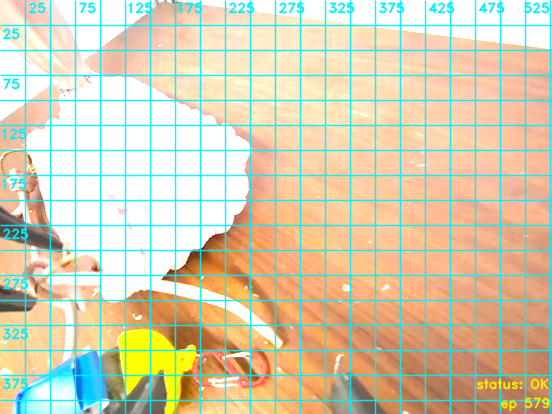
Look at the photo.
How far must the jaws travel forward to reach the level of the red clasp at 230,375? 71 millimetres
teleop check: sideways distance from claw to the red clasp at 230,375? 6 millimetres left
